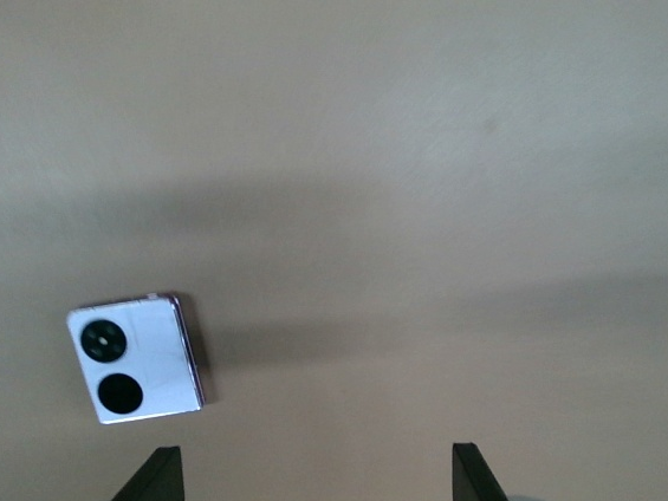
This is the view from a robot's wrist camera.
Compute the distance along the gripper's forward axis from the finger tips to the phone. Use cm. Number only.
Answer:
14.4
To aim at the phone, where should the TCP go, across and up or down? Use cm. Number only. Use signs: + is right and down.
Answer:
(-13.1, -0.1)
